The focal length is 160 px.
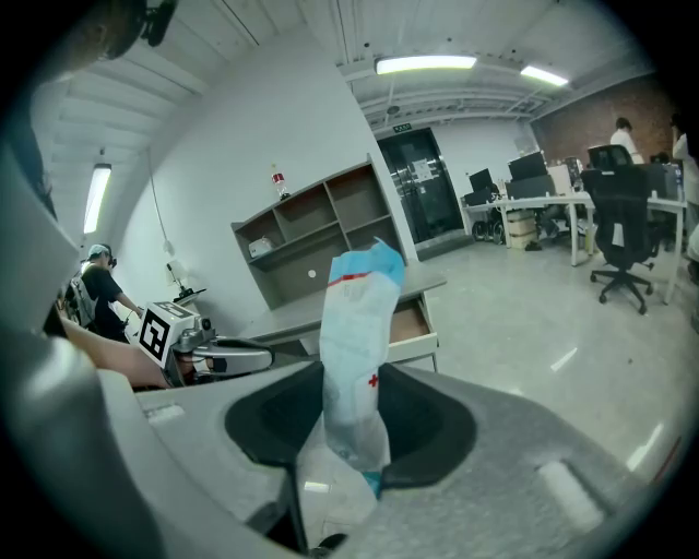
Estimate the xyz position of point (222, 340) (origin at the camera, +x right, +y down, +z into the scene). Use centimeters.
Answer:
(-19.9, 9.2, 20.5)

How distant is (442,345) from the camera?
1.101 meters

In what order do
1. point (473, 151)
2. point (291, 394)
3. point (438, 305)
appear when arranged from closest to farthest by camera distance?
point (291, 394) → point (438, 305) → point (473, 151)

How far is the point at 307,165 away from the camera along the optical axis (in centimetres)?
81.8

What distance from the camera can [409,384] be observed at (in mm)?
67

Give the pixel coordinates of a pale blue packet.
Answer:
(355, 349)

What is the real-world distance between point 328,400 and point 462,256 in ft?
10.533

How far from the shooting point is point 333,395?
0.089 metres

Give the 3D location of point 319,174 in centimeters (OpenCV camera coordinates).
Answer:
(-18.7, -60.3, 83.0)

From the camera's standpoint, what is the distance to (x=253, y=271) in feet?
3.079

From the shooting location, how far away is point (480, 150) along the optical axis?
253.7 centimetres

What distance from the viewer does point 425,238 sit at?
3391 mm

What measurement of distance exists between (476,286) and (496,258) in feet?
2.974

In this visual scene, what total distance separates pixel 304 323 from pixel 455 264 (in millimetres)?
2573

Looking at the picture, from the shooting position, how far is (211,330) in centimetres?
20.2

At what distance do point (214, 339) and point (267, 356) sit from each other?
10.0cm

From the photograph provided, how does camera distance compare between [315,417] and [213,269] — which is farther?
[213,269]

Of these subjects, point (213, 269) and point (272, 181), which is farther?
point (213, 269)
